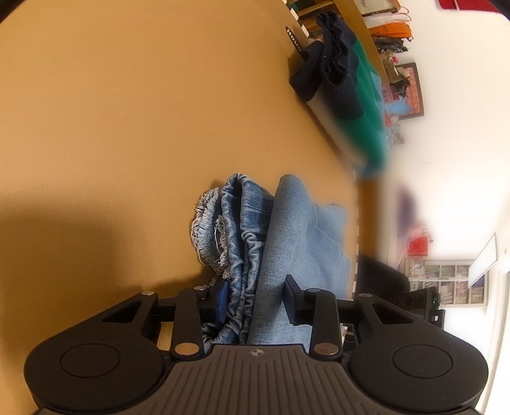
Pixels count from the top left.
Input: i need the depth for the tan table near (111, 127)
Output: 0.098 m
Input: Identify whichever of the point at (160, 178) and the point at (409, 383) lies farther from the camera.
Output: the point at (160, 178)
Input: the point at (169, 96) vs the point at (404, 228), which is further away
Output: the point at (404, 228)
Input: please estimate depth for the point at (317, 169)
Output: 0.323 m
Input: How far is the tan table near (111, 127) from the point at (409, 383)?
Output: 0.154 m
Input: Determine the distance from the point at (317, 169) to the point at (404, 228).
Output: 1.521 m
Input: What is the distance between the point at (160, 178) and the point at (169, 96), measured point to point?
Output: 0.054 m
